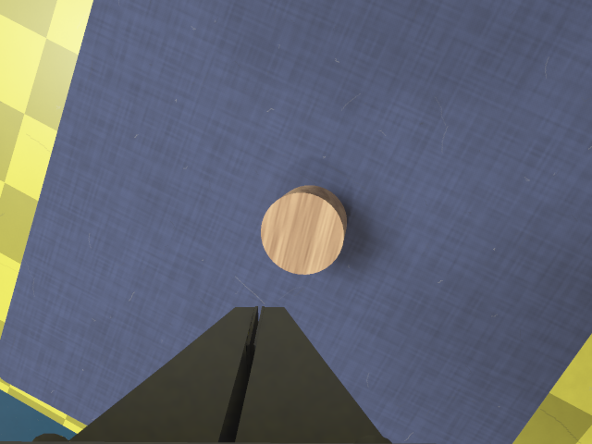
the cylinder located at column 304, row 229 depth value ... 17.6 cm
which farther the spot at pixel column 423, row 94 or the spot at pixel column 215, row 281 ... the spot at pixel column 215, row 281
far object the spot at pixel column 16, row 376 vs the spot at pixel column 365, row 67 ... the spot at pixel column 16, row 376
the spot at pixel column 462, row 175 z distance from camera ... 18.7 cm
